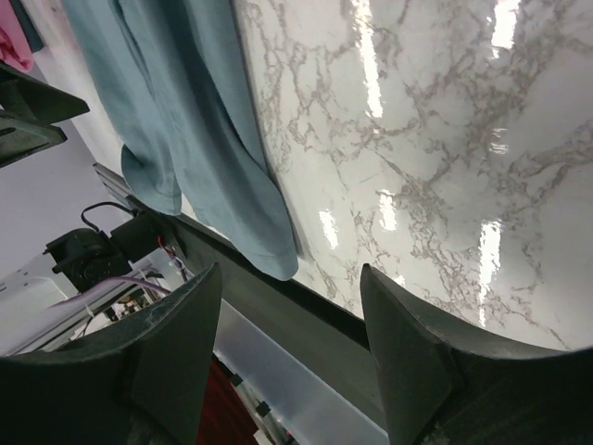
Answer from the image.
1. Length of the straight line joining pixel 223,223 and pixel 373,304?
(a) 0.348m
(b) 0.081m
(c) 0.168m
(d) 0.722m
c
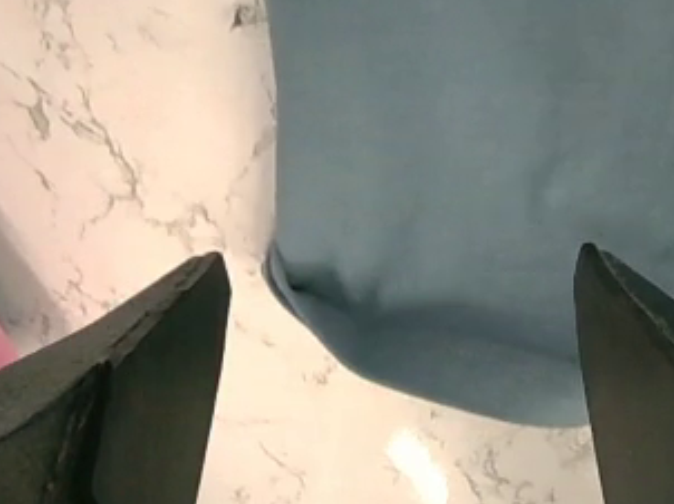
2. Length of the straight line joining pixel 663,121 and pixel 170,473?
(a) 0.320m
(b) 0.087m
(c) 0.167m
c
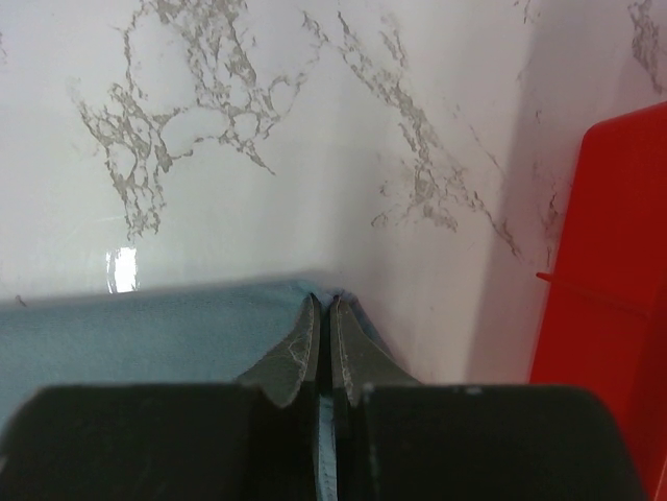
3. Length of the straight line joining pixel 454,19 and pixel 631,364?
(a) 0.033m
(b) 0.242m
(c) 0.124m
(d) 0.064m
c
